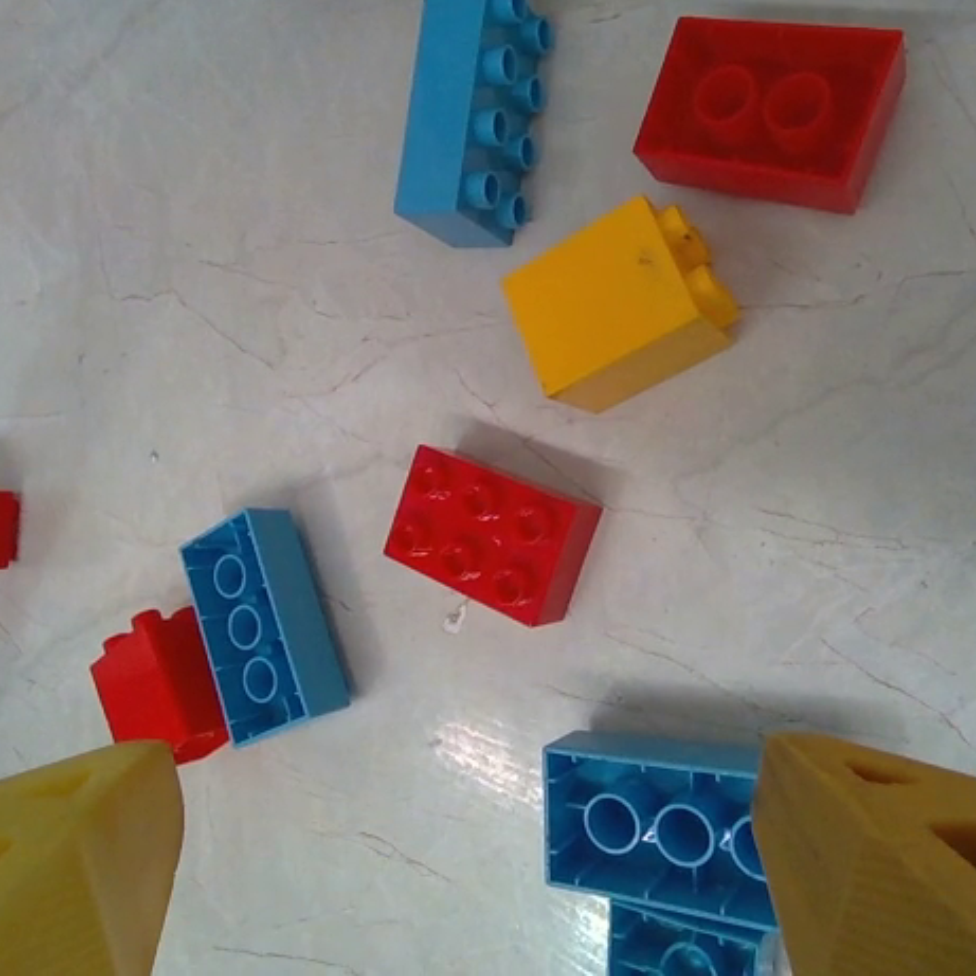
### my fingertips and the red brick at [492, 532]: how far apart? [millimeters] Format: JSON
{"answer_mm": 117}

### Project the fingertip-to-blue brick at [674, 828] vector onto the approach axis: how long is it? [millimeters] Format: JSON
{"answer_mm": 59}

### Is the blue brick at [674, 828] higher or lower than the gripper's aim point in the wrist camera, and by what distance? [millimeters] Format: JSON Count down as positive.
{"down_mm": 76}

